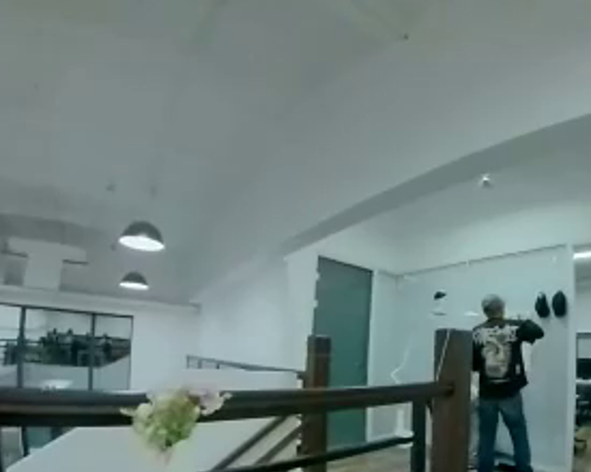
Q1. Please give distance of the person seen at <503, 389> from the spot at <420, 350>. Measure in metres. No need to be exact.
A1. 1.8

Q2. Estimate the real-world distance between the spot at <237, 161> and the spot at <415, 406>. Measure in metres. No need to be exact.
A2. 4.0

Q3. I'm trying to figure out if the person seen at <503, 389> or the spot at <237, 161> is closer to the camera. Which?
A3. person seen at <503, 389>

